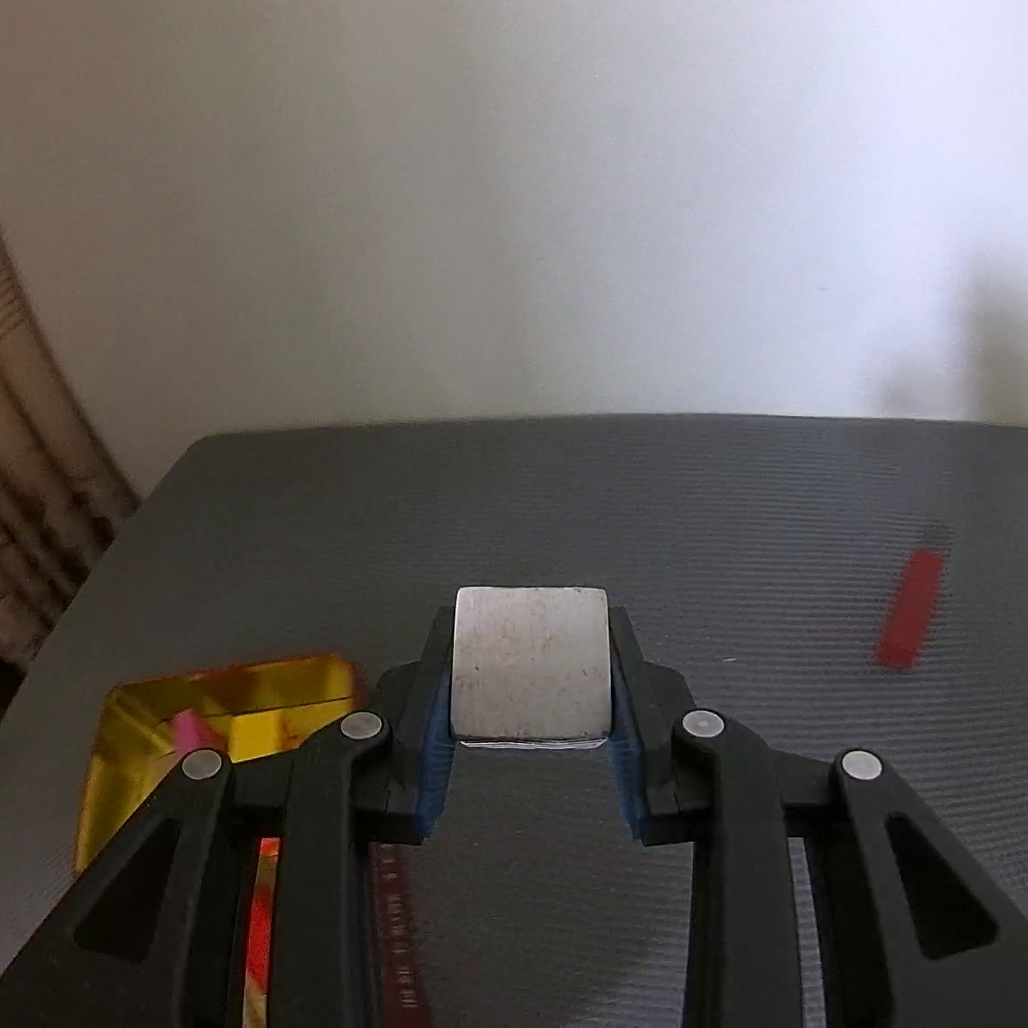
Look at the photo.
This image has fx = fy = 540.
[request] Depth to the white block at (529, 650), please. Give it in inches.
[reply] About 3.6 in from the camera.
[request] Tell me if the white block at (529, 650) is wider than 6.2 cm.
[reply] No
